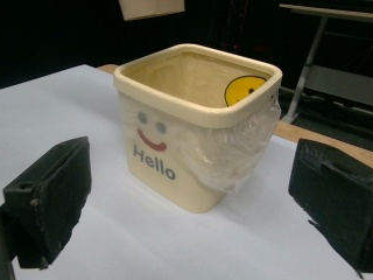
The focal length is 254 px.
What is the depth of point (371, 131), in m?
1.658
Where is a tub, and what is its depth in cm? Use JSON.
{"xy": [193, 122], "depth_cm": 23.5}
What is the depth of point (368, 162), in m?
0.431
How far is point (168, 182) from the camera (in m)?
0.307
